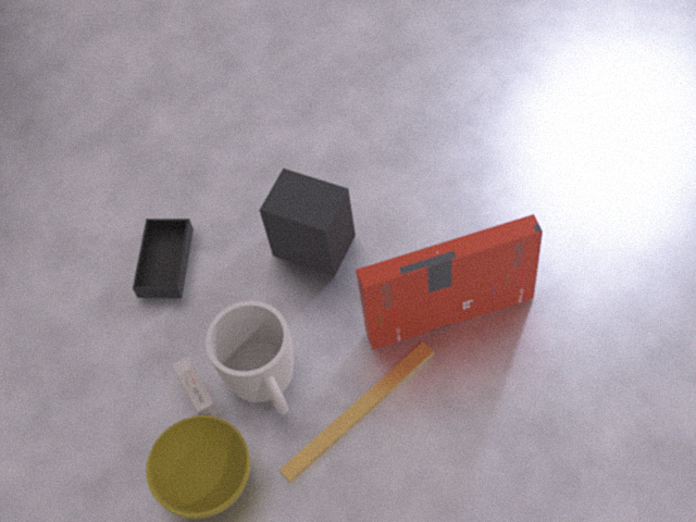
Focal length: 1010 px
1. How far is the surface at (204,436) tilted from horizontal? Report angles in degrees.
54°.
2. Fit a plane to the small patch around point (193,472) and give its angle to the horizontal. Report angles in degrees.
0°.
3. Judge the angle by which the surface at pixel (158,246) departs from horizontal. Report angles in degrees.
0°.
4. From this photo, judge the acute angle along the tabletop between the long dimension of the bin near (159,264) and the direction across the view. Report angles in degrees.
86°.
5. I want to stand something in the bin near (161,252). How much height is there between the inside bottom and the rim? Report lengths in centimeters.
1.8 centimetres.
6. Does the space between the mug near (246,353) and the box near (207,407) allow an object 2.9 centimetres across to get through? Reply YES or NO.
NO.
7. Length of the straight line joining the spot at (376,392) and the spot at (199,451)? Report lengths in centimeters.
18.5 centimetres.
